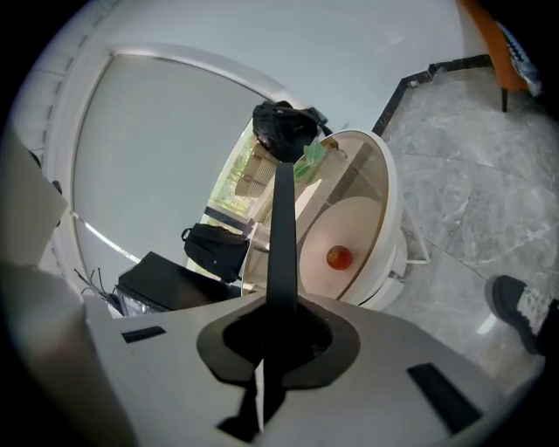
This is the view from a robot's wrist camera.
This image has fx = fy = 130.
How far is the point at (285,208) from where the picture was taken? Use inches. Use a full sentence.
From the lens, the point at (285,208) is about 4.1 in away.
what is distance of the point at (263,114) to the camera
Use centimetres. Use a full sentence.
The range from the camera to the point at (263,114) is 54.3 cm.
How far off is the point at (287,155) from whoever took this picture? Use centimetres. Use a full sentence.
From the viewpoint of this photo, the point at (287,155) is 71.2 cm away.
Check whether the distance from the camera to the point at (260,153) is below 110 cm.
yes
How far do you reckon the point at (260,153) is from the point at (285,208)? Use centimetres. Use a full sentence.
A straight line from the point at (260,153) to the point at (285,208) would be 77.3 cm long.
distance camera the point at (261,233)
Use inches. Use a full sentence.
The estimated depth of the point at (261,233) from the camera is 24.8 in.
